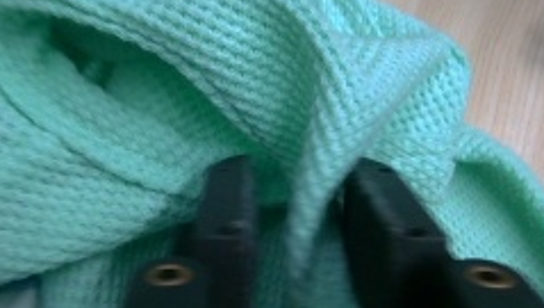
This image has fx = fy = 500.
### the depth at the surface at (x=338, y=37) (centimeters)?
10.1 cm.

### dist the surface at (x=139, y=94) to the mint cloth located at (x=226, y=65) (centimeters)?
1.9 cm.

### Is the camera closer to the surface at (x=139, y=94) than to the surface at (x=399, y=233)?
No.

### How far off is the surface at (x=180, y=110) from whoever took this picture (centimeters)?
10.0 cm.

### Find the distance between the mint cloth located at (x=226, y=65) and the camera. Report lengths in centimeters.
9.6 cm.

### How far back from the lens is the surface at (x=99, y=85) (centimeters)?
9.9 cm.

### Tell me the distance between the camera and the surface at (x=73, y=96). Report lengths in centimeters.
9.6 cm.

